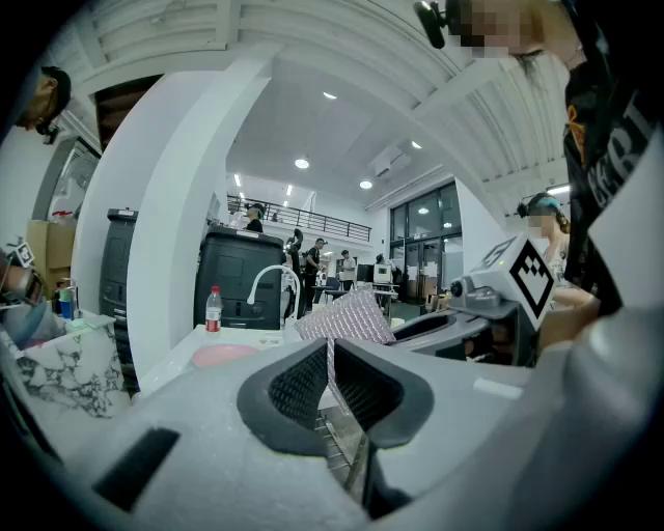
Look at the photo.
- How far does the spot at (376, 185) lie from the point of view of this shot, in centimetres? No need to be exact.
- 575 cm
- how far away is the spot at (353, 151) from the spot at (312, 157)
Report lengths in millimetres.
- 1363 mm
